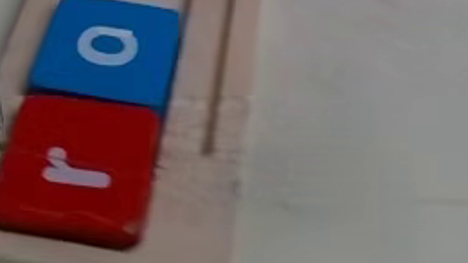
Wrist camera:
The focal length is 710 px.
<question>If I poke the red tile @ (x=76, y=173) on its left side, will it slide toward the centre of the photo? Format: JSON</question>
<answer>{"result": "yes"}</answer>
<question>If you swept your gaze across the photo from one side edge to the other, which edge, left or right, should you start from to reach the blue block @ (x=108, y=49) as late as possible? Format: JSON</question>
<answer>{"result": "right"}</answer>
